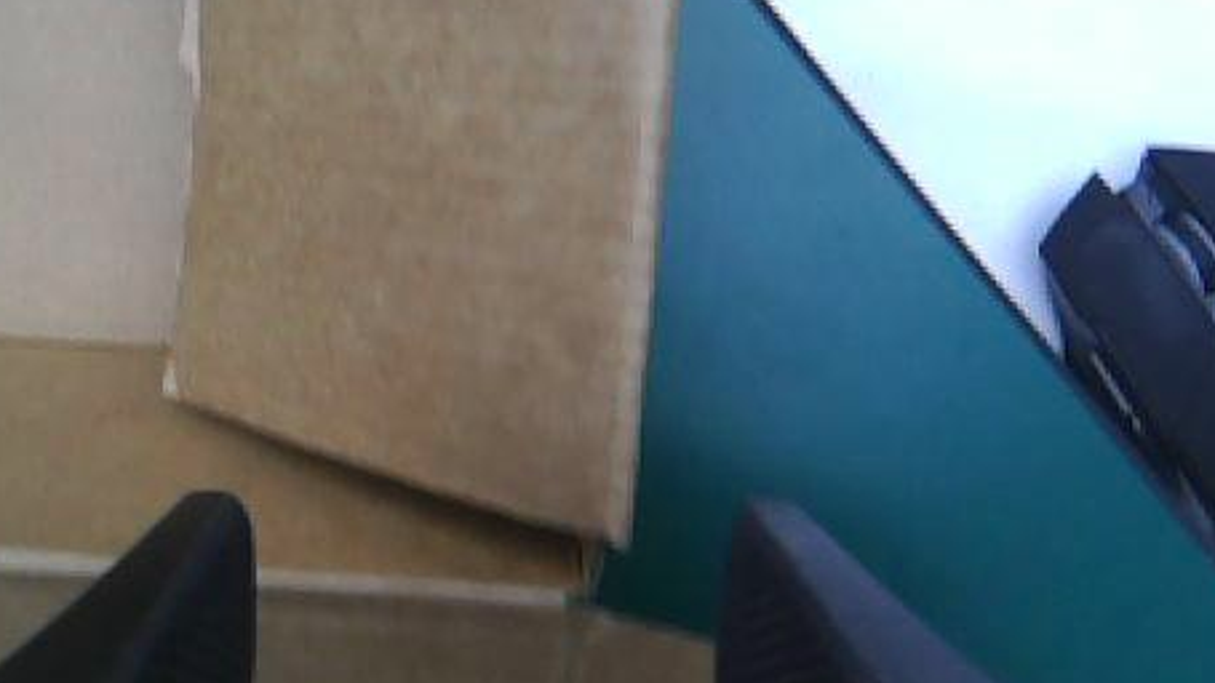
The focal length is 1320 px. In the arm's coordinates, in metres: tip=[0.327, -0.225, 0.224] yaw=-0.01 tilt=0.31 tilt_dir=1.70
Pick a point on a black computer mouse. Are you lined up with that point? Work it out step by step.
Black computer mouse: at (1197, 348)
Spot straight below the gripper: (510, 361)
Error right in the image ≈ 0.160 m
Error up in the image ≈ 0.002 m
Image right, in the arm's axes = (cos(yaw), sin(yaw)) = (cos(-0.01), sin(-0.01)) = (1.000, -0.010)
Image up, in the arm's axes = (-sin(yaw), cos(yaw)) = (0.010, 1.000)
Move = error right * image right + error up * image up = 0.160 * (1.000, -0.010) + 0.002 * (0.010, 1.000) = (0.160, 0.000) m
Target = tip + move = (0.327, -0.225) + (0.160, 0.000) = (0.487, -0.225) m
Length of the move = sqrt(0.160^2 + 0.000^2) = 0.160 m
Lined up (within 0.02 m)? 0.160 >= 0.02, so no
